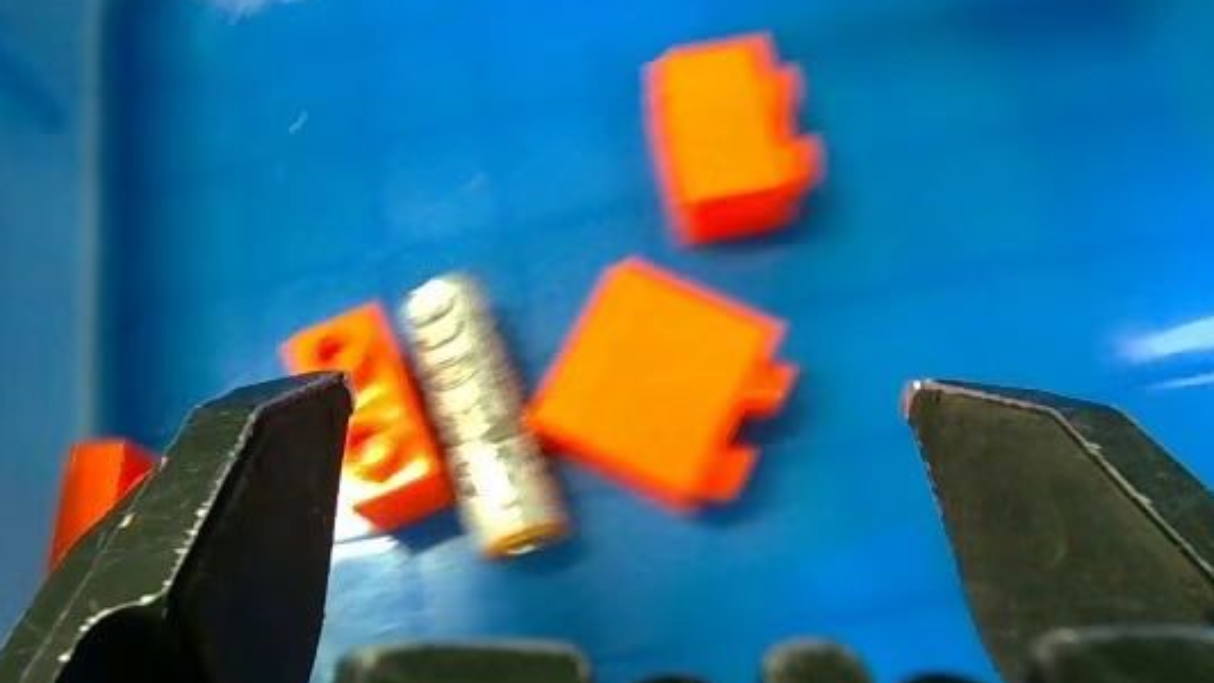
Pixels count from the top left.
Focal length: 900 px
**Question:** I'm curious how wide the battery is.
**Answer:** Roughly 1.6 centimeters.

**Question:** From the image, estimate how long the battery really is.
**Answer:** Roughly 5.1 centimeters.

